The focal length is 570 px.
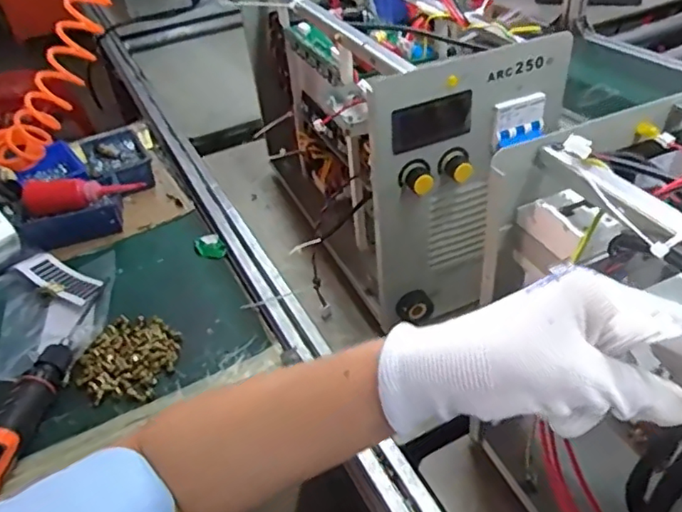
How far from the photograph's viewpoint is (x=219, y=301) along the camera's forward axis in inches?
28.43

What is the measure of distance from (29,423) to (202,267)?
28.7 cm

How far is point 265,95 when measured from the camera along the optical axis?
877mm

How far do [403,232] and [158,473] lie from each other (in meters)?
0.326

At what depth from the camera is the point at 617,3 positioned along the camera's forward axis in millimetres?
1517

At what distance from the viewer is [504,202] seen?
0.384m

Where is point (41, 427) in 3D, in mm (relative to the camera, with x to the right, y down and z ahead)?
(-315, 180, 596)

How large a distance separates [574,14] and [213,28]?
1.065 meters

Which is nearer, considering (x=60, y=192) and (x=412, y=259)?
(x=412, y=259)

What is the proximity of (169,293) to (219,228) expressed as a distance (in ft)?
0.484

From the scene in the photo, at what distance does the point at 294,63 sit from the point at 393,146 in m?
0.357

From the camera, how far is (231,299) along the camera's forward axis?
726 mm

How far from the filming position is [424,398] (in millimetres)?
274

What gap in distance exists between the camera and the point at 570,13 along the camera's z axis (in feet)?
4.459

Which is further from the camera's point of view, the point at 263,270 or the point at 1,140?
the point at 1,140

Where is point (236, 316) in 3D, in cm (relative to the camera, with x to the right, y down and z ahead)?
(-12.9, 7.4, 69.8)

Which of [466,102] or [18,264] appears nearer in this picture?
[466,102]

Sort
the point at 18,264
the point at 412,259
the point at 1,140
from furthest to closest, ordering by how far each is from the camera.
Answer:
the point at 1,140
the point at 18,264
the point at 412,259

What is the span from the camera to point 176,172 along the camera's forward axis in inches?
39.38

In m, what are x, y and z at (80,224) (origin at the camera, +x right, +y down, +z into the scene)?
(-0.391, -0.046, 0.848)

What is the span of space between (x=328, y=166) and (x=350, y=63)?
237 mm

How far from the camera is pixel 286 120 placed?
85.6 cm

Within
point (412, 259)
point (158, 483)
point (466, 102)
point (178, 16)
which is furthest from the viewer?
point (178, 16)
